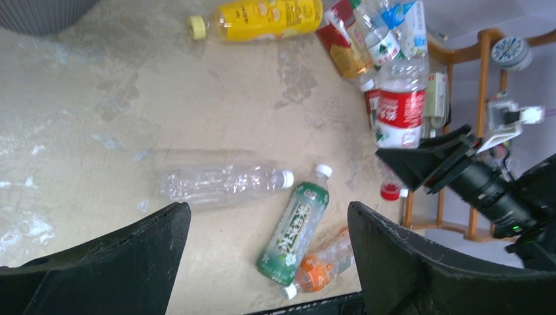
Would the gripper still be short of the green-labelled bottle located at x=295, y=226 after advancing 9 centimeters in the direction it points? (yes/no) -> Yes
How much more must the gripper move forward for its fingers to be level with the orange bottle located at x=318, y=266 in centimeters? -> Approx. 11 centimeters.
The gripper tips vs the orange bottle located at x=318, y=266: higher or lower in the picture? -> In the picture, the gripper tips appear higher than the orange bottle located at x=318, y=266.
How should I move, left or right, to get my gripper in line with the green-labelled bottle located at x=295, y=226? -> Going by the photo, right.
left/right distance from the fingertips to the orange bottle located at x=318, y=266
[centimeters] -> Roughly 7 centimeters right.
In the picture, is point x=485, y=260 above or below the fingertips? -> Point x=485, y=260 appears below the fingertips in the picture.
